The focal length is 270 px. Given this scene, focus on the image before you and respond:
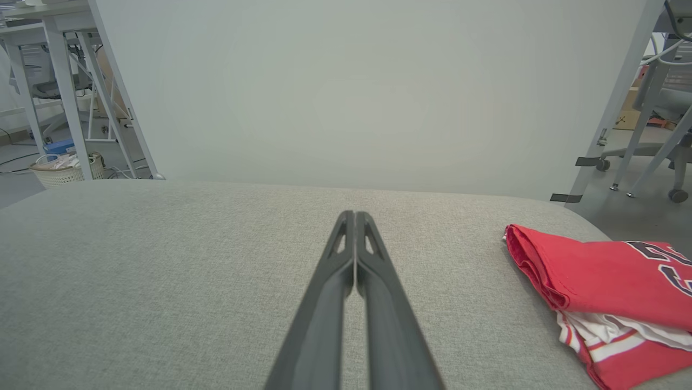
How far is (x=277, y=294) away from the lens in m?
0.273

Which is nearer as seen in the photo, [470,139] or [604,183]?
[470,139]

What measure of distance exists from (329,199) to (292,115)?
1.012ft

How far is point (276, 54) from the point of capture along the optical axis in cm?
60.0

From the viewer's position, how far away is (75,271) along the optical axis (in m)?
0.305

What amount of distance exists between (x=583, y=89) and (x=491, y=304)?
0.503m

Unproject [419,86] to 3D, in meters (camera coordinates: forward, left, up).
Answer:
(0.566, -0.161, 0.230)

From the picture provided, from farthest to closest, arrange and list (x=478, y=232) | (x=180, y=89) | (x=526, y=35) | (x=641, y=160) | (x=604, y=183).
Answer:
(x=641, y=160), (x=604, y=183), (x=180, y=89), (x=526, y=35), (x=478, y=232)

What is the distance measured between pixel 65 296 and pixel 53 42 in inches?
47.54

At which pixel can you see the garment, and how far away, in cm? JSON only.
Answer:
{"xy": [606, 282], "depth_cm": 24.2}

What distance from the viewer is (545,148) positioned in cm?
56.9

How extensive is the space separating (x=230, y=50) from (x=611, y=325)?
2.571ft

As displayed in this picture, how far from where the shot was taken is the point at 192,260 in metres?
0.317

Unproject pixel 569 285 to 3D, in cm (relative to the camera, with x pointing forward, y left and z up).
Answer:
(23.6, -20.6, -8.4)

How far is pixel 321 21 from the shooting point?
0.545 m

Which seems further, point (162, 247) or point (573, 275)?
point (162, 247)

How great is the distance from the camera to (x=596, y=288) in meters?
0.233

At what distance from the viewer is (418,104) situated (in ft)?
1.919
